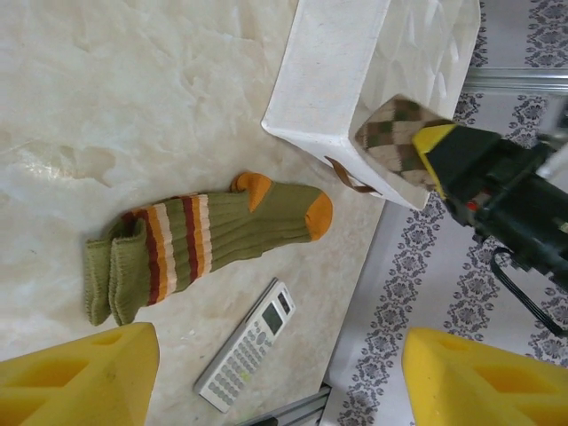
Range to the argyle sock, in centimetres? It may not be in the frame, in which case answer NOT_FOUND. Answer: 33.2 cm
Compute the depth of the spot at (546,353) in camera coordinates. In centimetres, please. Answer: 58.4 cm
Give me the range from the camera to the spot at (90,272). In centimetres, please. Answer: 26.0 cm
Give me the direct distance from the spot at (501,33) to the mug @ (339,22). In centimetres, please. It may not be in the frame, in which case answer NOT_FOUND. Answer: NOT_FOUND
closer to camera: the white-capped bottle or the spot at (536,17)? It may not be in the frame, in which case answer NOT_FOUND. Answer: NOT_FOUND
